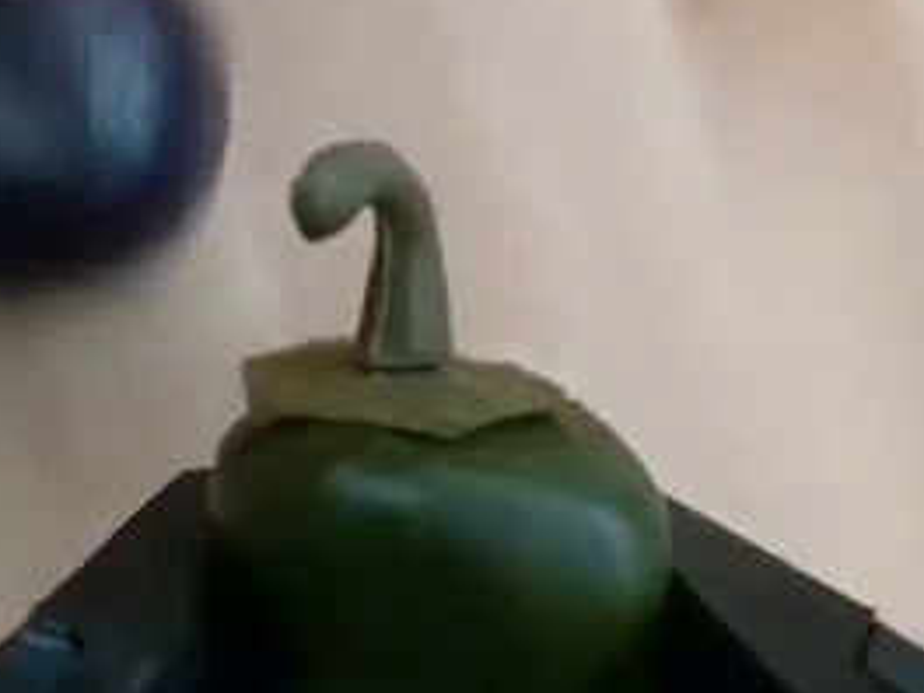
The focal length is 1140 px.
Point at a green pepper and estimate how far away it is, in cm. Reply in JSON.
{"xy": [442, 568], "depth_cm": 8.0}
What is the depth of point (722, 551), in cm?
8.8
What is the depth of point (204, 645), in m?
0.077
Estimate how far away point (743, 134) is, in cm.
22.5
